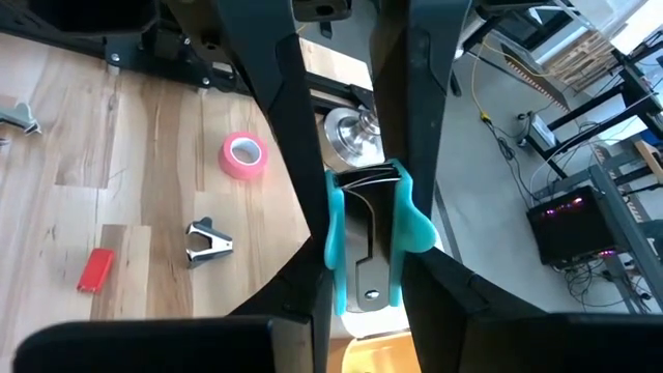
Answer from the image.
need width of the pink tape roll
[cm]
About 6 cm
